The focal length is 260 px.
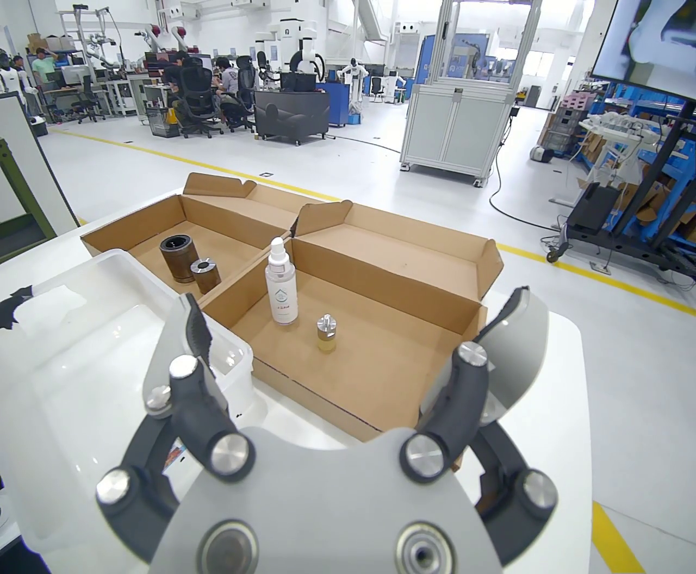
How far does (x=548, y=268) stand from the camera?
1510 mm

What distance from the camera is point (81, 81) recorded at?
4075mm

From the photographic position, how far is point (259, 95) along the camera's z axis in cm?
326.4

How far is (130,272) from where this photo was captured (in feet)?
1.236

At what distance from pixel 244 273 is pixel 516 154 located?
4358mm

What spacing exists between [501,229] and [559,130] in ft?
9.635

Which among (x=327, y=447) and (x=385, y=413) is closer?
(x=327, y=447)

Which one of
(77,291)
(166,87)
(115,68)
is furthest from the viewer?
(115,68)

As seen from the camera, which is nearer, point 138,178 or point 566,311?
point 566,311

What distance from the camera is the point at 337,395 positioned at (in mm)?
314

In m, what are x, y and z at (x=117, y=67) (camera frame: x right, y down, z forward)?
(-3.849, -3.660, 4.280)

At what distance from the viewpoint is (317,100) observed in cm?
326.7

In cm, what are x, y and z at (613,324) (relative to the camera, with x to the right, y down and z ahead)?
(137.6, 25.1, 116.9)

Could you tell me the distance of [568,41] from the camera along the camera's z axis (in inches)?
149.24

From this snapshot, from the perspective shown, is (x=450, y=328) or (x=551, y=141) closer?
(x=450, y=328)

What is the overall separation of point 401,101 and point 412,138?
3.695m

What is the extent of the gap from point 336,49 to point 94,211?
18.075 ft

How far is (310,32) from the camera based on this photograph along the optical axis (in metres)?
2.887

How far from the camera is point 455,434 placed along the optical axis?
65 millimetres

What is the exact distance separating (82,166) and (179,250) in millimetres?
3529

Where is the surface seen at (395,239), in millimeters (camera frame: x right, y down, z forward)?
(129, -76, 573)

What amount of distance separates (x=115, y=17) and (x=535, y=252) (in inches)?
296.96

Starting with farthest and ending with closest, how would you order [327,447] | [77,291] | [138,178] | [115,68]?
[115,68], [138,178], [77,291], [327,447]
